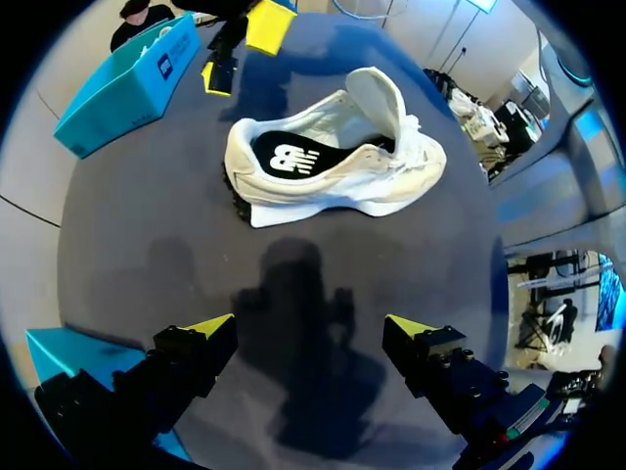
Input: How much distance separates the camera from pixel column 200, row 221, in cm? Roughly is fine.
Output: ~24 cm
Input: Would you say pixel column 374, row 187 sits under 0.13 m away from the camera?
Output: no
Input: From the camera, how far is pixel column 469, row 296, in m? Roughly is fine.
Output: ~0.25 m
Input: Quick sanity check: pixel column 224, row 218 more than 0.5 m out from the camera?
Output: no
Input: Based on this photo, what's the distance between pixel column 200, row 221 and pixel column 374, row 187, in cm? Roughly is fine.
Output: ~21 cm
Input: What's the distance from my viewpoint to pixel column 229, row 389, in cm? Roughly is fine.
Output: ~20 cm
